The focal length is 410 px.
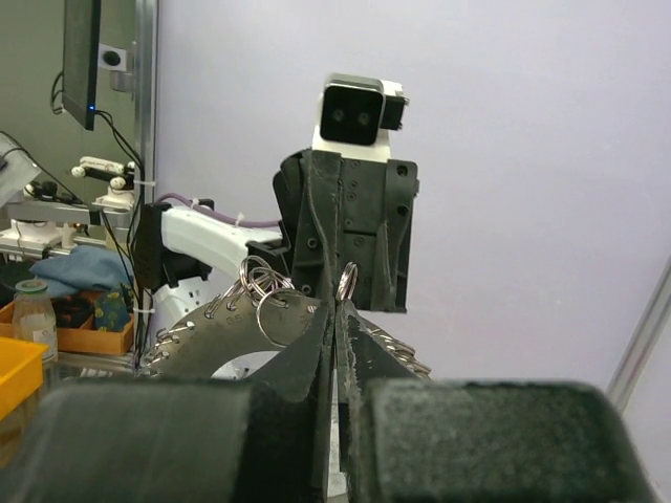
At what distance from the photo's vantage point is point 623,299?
0.82 meters

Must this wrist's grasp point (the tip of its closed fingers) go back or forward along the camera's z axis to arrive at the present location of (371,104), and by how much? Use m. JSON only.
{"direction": "forward", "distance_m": 0.119}

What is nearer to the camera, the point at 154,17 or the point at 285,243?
the point at 285,243

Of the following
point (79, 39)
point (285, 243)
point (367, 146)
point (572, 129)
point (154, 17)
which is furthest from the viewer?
point (572, 129)

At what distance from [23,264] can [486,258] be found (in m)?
1.30

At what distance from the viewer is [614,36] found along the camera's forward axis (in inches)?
26.32

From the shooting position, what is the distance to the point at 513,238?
0.78 m

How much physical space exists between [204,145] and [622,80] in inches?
28.86

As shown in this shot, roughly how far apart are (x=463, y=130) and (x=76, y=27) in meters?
0.65

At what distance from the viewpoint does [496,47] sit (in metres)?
0.68

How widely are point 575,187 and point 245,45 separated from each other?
0.64 metres

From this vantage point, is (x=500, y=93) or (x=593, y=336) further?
(x=593, y=336)

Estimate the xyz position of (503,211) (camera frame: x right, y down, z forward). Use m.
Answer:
(0.309, -0.085, 0.768)

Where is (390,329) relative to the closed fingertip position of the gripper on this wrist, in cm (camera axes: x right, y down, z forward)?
(10.7, 13.4, 70.4)

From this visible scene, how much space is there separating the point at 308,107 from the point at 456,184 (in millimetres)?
301

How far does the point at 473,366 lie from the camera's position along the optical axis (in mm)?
876

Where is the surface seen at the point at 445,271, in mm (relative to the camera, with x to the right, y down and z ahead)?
(208, 31, 809)

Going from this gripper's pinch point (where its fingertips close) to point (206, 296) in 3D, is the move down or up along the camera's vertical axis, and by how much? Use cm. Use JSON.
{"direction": "down", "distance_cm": 3.6}

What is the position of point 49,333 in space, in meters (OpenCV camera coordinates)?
(-0.535, 0.143, 0.750)

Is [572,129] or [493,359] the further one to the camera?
[493,359]

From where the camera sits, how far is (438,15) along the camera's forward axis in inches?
26.26

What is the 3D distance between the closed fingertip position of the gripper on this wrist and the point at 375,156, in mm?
160

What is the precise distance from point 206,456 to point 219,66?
0.78 metres

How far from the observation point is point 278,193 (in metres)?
0.39

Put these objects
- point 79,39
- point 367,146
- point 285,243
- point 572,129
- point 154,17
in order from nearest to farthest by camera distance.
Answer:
point 367,146 < point 285,243 < point 79,39 < point 154,17 < point 572,129

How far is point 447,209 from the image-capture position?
0.77m

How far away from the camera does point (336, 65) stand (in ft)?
2.28
